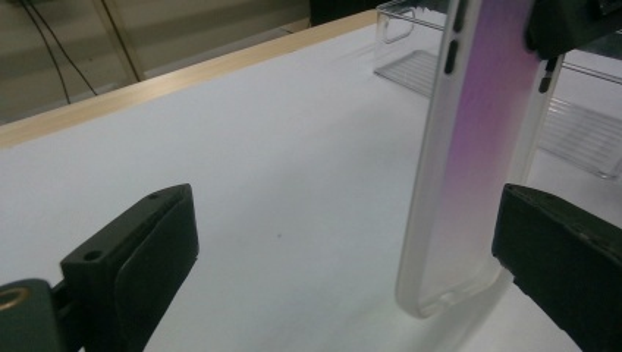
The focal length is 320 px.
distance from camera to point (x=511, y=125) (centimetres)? 14.1
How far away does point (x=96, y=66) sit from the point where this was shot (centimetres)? 122.1
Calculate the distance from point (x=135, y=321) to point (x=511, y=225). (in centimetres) 9.3
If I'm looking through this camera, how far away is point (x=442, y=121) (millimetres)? 107
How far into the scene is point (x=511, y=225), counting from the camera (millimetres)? 85
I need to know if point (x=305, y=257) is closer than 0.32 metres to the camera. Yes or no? Yes.
